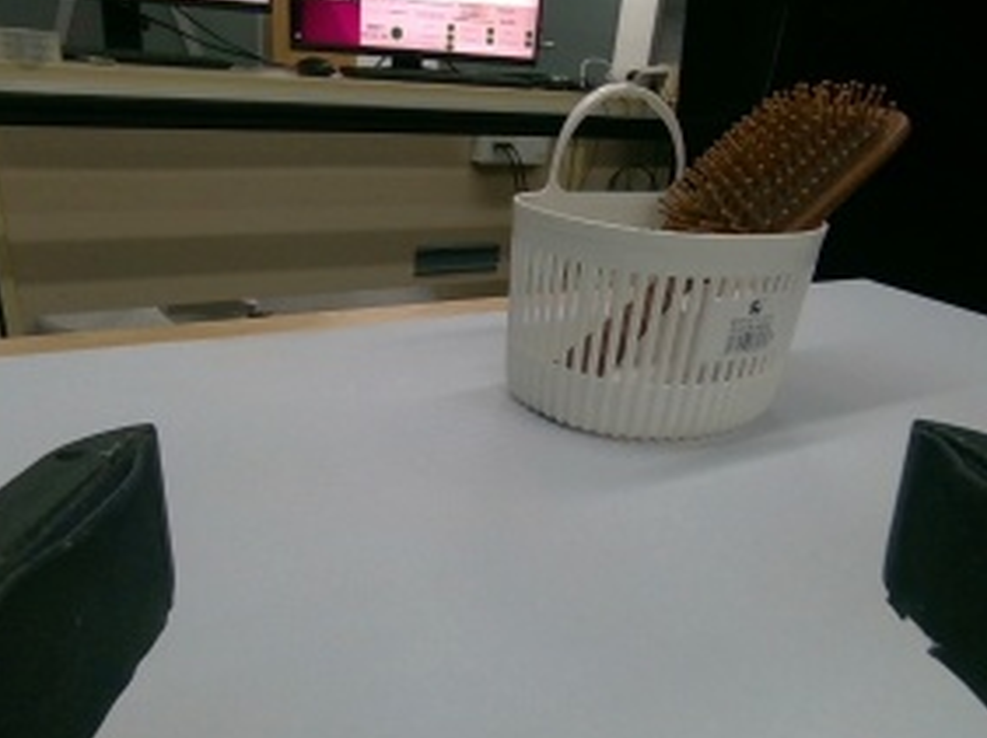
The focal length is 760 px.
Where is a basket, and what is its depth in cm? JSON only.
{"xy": [652, 313], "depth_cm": 33.4}
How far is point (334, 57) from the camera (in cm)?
175.1
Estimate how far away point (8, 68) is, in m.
1.171
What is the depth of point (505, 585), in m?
0.258
